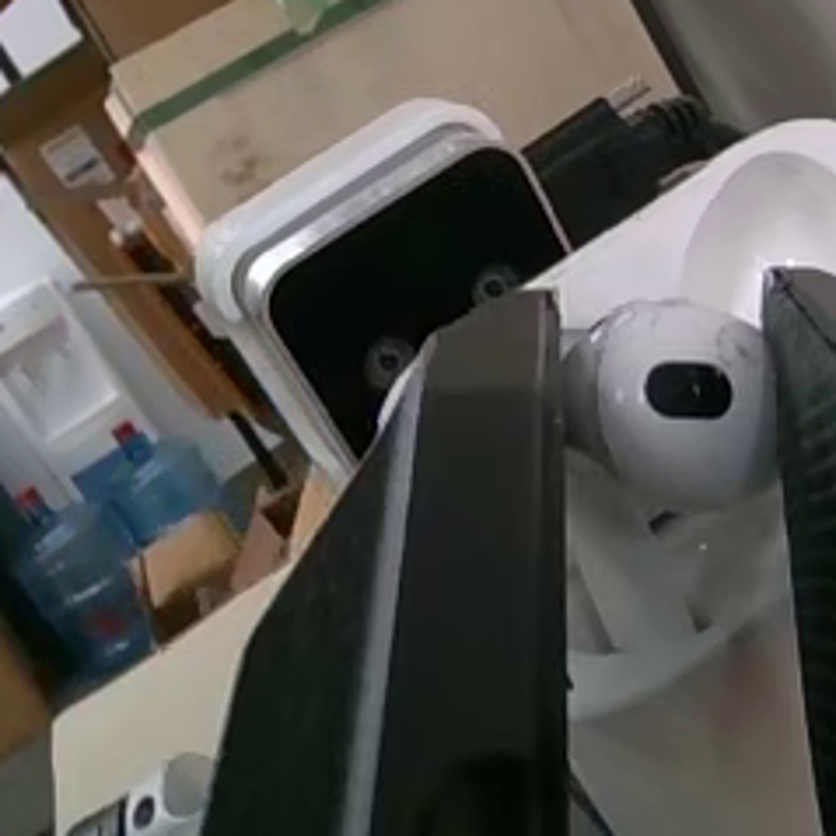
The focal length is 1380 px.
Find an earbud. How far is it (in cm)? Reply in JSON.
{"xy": [666, 386], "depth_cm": 9.4}
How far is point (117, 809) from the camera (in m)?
0.262
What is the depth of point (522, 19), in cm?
117.9
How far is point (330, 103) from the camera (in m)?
1.130
